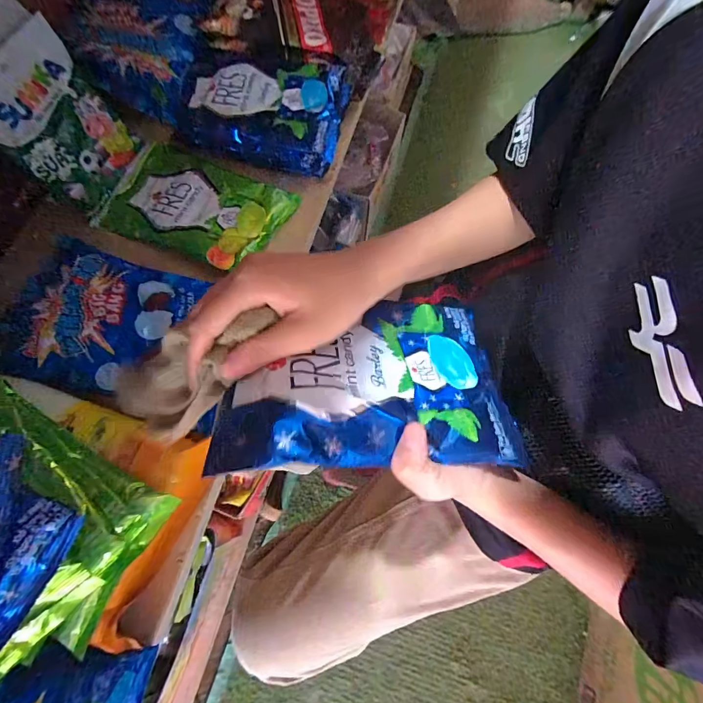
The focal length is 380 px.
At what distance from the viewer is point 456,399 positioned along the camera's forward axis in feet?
0.871

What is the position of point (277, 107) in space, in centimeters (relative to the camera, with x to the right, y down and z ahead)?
(-9.0, -29.8, 46.8)

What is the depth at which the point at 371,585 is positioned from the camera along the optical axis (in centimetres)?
39.1

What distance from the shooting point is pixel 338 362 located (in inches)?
10.01

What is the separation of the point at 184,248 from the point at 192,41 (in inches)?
11.23

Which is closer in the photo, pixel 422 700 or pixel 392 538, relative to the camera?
pixel 392 538

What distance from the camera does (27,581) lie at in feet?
0.743

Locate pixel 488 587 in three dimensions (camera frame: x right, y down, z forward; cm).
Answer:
(14.2, 24.5, 39.8)

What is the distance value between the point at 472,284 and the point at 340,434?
7.21 inches

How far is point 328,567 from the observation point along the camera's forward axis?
1.365 feet

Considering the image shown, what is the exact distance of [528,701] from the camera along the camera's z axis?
0.805m

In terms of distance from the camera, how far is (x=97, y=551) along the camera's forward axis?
28.5 cm

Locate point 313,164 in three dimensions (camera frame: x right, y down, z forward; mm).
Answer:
(-47, -234, 481)

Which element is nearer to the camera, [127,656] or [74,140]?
[127,656]

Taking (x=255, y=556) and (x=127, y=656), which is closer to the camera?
(x=127, y=656)

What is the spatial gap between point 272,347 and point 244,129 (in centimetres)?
35.1

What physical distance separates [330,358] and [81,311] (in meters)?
0.300

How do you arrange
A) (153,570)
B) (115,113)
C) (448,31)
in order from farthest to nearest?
(448,31) > (115,113) > (153,570)

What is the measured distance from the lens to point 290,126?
0.460 metres

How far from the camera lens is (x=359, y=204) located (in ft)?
2.623

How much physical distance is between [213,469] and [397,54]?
108.5cm

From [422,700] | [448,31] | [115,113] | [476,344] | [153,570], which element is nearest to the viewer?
[476,344]

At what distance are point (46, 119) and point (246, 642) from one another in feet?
1.987
